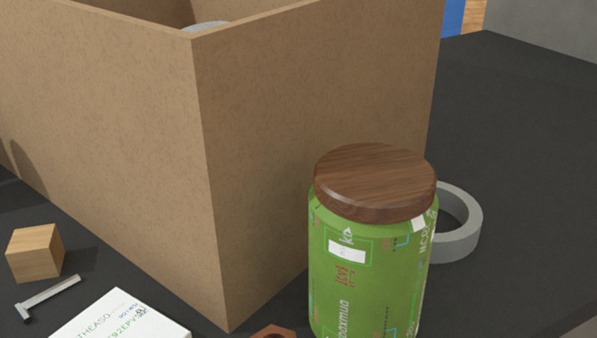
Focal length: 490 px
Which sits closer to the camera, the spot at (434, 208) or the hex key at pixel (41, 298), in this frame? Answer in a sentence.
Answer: Looking at the spot at (434, 208) and the hex key at pixel (41, 298), the camera sits closer to the spot at (434, 208).
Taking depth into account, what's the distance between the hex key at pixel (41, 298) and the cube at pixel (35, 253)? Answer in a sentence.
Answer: Going straight from the hex key at pixel (41, 298) to the cube at pixel (35, 253) covers 1.4 in.
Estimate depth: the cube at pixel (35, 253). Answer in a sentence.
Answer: The cube at pixel (35, 253) has a depth from the camera of 15.6 in.
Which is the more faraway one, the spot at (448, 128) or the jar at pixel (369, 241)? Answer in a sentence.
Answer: Ranking the spot at (448, 128) and the jar at pixel (369, 241) by depth, the farther comes out as the spot at (448, 128).
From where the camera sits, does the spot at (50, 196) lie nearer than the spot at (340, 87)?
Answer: No.
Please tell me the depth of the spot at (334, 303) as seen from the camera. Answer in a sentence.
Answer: In this image, the depth of the spot at (334, 303) is roughly 12.3 in.
